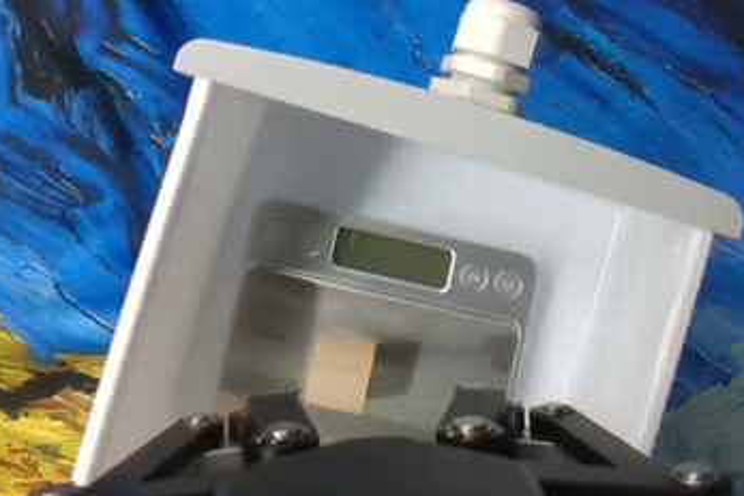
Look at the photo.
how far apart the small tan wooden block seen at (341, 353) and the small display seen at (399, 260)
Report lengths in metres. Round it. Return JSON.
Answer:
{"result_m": 0.04}
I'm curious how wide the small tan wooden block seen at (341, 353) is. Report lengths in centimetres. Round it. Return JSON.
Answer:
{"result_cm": 2}
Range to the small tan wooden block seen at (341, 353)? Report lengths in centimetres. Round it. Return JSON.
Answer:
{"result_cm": 33}
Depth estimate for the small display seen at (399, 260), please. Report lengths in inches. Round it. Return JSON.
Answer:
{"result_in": 14}
